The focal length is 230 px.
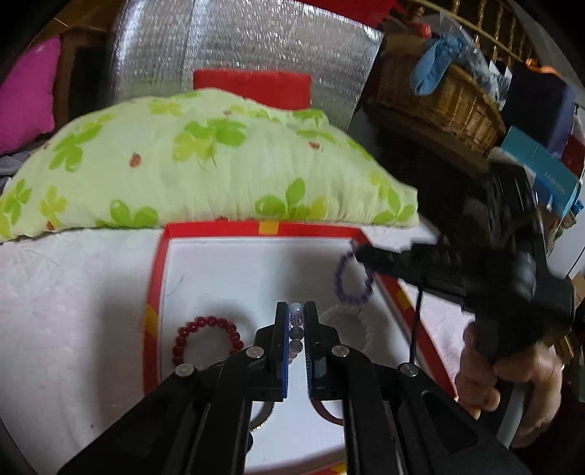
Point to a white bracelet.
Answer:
(347, 327)

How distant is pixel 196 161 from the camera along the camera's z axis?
24.9 centimetres

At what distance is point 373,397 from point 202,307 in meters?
0.178

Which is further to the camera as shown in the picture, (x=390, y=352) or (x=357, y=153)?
(x=357, y=153)

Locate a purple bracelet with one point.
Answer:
(353, 278)

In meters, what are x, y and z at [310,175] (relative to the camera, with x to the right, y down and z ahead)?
(0.026, -0.108, 0.309)

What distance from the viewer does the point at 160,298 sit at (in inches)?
7.10

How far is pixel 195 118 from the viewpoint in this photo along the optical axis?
281mm

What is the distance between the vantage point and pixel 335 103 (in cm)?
72.6

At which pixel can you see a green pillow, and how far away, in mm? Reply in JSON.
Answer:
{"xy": [205, 161], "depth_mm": 253}

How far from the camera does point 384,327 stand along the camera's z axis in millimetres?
229

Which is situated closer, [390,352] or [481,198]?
[390,352]

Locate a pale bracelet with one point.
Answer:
(296, 329)

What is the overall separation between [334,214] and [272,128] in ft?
0.571

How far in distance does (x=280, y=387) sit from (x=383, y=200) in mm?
380

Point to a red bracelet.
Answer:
(208, 338)

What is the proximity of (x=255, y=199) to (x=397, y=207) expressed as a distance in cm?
27.3

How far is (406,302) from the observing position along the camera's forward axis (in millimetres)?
237

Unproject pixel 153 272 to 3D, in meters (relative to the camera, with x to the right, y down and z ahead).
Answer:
(-0.129, 0.020, 0.179)

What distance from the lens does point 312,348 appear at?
0.083 metres

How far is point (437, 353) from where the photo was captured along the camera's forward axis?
185mm

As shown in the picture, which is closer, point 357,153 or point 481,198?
point 357,153
